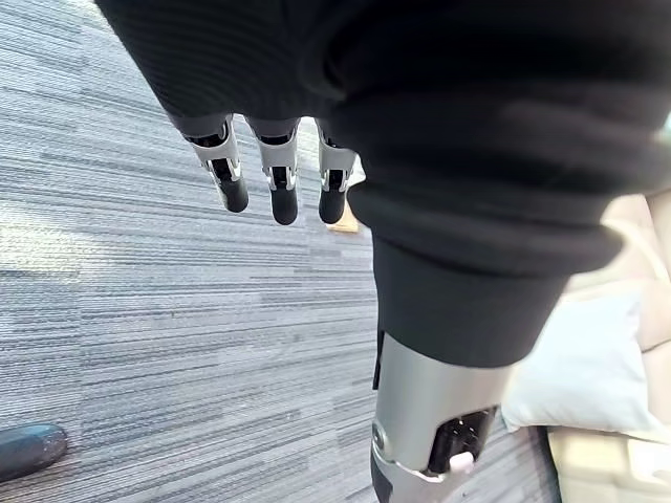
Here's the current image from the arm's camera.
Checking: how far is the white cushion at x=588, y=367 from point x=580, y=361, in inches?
1.0 in
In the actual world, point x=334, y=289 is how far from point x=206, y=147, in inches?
24.4 in
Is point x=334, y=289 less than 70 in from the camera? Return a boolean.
True
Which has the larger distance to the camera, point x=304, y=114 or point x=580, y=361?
Point x=580, y=361
